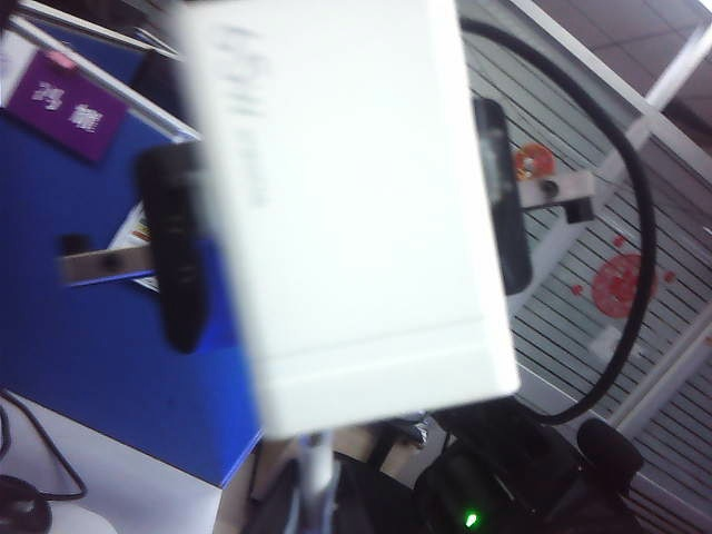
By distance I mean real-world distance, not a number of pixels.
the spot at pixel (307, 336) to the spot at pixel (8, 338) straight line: 0.778 m.
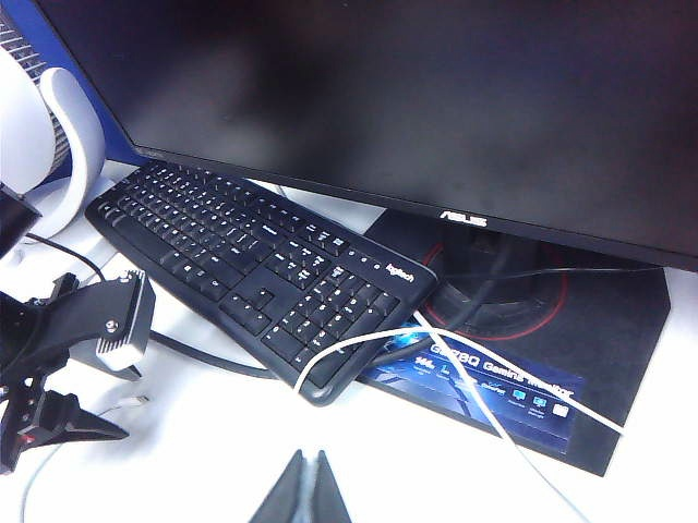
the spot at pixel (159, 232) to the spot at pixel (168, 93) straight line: 0.234 m.
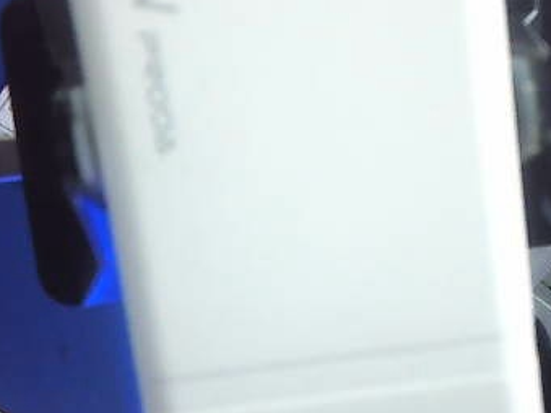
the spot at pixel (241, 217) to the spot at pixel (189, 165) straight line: 0.007 m.
